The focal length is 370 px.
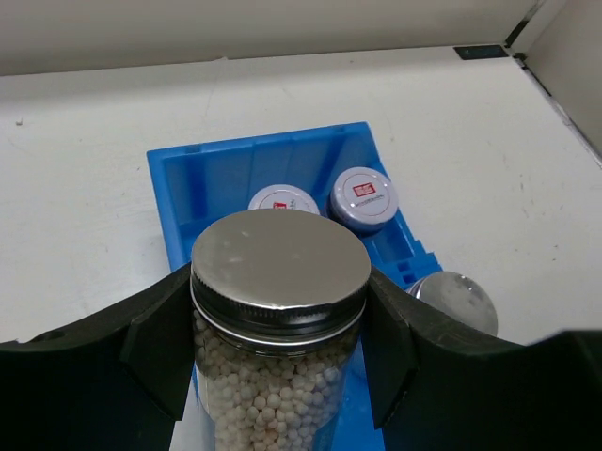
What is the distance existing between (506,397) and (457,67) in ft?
2.26

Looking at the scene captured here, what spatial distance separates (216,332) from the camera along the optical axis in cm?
10.4

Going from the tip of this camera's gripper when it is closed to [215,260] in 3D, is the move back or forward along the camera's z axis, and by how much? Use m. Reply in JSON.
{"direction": "back", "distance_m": 0.040}

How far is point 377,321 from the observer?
0.360ft

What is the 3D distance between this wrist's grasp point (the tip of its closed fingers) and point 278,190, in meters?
0.18

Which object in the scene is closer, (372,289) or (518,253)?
(372,289)

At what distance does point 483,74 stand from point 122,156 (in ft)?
1.92

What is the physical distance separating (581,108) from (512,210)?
1.163ft

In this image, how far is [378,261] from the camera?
0.41 metres

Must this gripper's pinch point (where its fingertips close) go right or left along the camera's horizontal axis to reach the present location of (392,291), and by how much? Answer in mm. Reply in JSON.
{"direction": "right", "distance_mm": 34}

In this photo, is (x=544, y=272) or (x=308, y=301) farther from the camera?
(x=544, y=272)

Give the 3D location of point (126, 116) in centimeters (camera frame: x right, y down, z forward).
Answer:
(-20.4, -13.7, 44.7)

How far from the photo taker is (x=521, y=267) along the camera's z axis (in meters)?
0.45

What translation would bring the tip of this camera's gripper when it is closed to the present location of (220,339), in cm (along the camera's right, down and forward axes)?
(-1.6, 1.5, -4.4)

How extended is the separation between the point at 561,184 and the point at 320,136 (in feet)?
1.35

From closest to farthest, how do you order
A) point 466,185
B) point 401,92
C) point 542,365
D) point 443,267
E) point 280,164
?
point 542,365
point 280,164
point 443,267
point 466,185
point 401,92

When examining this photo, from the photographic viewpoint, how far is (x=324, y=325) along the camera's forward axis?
0.336 feet

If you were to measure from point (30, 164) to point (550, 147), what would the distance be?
704mm

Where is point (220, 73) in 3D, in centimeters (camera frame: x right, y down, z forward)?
(-10.2, -21.5, 50.9)

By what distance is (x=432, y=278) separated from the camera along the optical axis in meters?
0.24

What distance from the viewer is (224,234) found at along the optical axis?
0.12 m

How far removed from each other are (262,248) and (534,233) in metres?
0.48

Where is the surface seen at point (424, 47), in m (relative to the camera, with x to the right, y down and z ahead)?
(0.227, -0.316, 0.636)

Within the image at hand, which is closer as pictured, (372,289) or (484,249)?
(372,289)

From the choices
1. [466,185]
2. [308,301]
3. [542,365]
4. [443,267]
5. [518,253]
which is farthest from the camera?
[466,185]

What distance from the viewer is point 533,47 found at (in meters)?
0.72

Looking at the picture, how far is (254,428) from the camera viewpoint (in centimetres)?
11.6
